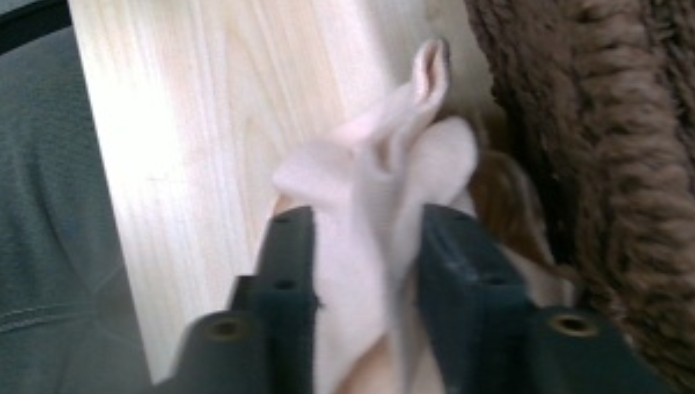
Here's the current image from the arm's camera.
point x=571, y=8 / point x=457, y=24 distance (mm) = 120
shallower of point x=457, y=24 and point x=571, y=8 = point x=571, y=8
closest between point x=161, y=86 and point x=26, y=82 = point x=161, y=86
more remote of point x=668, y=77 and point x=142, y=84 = point x=142, y=84
